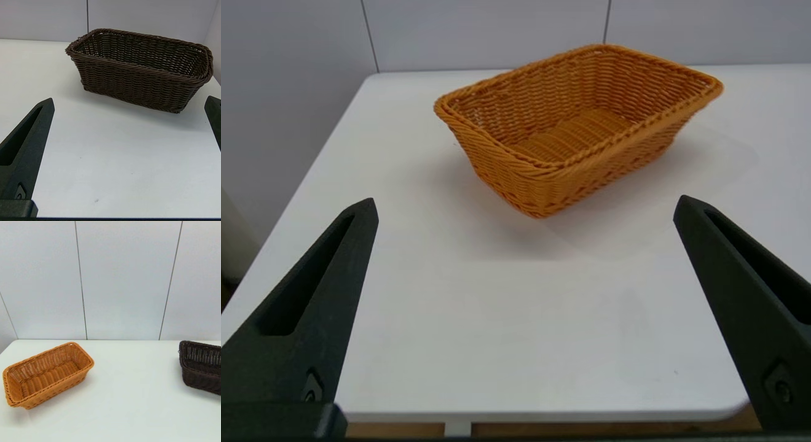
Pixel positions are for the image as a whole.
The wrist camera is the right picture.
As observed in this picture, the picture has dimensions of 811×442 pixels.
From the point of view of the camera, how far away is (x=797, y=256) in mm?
395

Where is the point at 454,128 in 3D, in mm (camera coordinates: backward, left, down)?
(-397, 62, -92)

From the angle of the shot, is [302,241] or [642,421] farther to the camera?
[302,241]

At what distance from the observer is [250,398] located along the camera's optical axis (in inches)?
2.40

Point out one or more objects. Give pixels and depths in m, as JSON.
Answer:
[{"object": "orange-tan basket", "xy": [577, 125], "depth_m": 0.559}]

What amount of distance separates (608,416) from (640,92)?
412 millimetres

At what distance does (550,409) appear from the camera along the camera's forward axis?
0.28 metres

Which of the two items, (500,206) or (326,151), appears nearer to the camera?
(500,206)

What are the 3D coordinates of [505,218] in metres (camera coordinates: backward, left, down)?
(-0.425, 0.012, -0.002)

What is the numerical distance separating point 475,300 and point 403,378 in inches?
3.47

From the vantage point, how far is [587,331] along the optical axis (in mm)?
330

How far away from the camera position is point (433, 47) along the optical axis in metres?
0.67

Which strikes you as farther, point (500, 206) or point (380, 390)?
point (500, 206)

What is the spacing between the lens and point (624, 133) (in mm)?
392

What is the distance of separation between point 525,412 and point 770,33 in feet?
2.46

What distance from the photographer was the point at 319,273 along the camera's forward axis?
0.297 feet

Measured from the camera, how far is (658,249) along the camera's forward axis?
399 millimetres

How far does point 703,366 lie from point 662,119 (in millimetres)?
239
